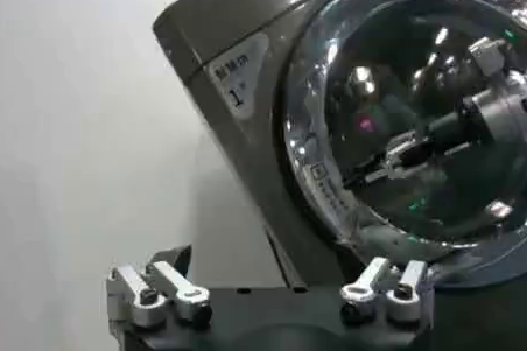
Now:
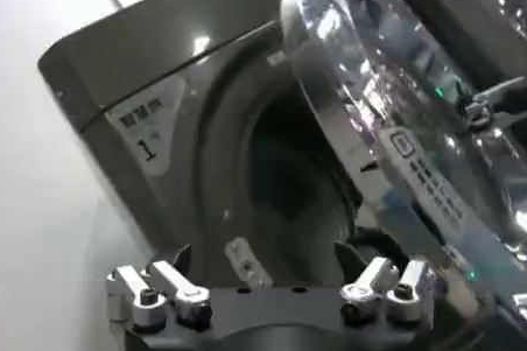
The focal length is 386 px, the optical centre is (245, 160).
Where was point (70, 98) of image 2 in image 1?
[177, 56]
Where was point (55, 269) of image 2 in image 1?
[169, 191]
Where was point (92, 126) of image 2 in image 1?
[194, 79]
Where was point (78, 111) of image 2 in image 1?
[183, 67]
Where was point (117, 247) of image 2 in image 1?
[217, 176]
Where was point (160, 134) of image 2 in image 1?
[246, 84]
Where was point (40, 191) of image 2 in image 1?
[155, 127]
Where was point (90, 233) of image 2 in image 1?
[195, 163]
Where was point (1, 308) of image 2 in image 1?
[131, 218]
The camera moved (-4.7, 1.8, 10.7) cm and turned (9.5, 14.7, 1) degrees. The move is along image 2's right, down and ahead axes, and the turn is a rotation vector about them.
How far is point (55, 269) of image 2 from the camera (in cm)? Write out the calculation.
Same point in image 1: (169, 191)
Lens distortion: small
Corrected for the turn = (169, 191) rotated by (-9.5, -14.7, -1) degrees = (55, 266)
Shift in y = 266 - 269 = -3 px, too small to triangulate
Estimated depth ≈ 115.7 cm
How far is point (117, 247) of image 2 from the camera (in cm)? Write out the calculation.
Same point in image 1: (217, 176)
Lens distortion: small
Corrected for the turn = (217, 176) rotated by (-9.5, -14.7, -1) degrees = (112, 246)
Shift in x = 112 - 117 = -5 px, too small to triangulate
Estimated depth ≈ 120.4 cm
